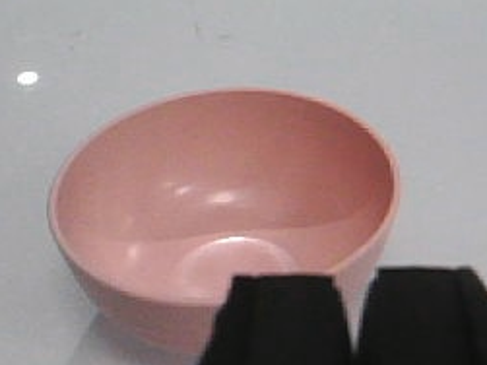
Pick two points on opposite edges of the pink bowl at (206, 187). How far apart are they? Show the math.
True size ≈ 12.9 cm
Edge pixels: (69, 263), (390, 157)
Size in the image = √((390 - 69)² + (263 - 157)²) = 338 px
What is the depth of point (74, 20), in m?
0.603
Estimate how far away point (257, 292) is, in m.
0.107
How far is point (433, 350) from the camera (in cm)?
9.3
